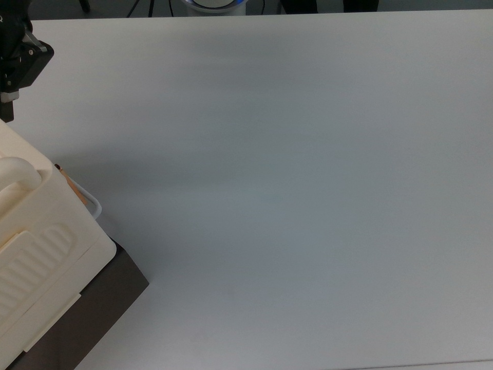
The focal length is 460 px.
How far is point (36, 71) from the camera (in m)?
0.492
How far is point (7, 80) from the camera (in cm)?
48.6
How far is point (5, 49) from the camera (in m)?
0.474
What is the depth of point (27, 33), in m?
0.471
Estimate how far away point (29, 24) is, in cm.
47.4
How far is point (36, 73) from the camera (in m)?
0.498
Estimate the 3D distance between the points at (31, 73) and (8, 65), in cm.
2.8
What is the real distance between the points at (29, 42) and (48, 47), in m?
0.019
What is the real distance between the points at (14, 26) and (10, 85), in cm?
6.2
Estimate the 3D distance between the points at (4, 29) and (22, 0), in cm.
3.5
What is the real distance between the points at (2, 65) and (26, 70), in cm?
3.1
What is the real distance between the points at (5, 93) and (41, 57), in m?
0.064
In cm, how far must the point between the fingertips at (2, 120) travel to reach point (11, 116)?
1.5
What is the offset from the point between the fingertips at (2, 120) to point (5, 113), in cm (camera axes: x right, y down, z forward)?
1.1, -0.6, -1.3
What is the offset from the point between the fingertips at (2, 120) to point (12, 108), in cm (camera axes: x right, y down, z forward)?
1.6, -1.3, -0.9
